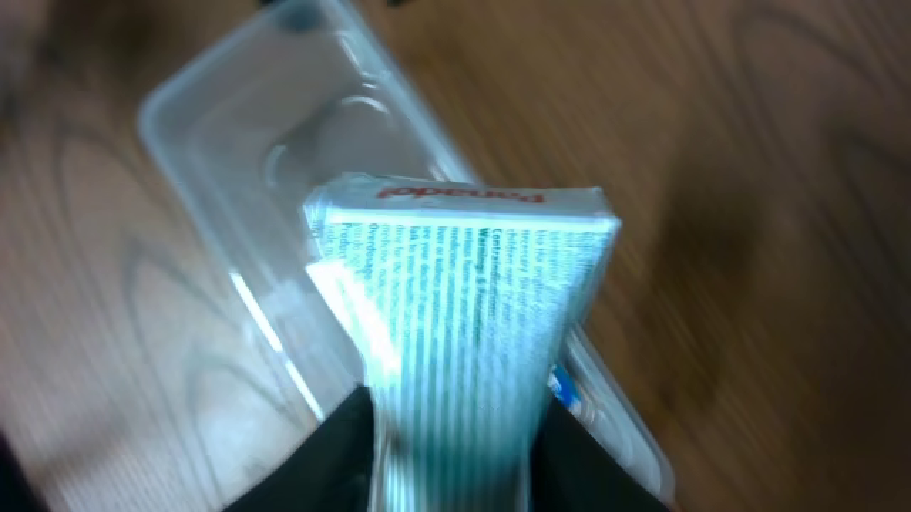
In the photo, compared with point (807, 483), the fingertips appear higher.
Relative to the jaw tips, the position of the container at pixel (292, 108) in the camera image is higher.
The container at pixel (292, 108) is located 31 centimetres from the end effector's fingertips.
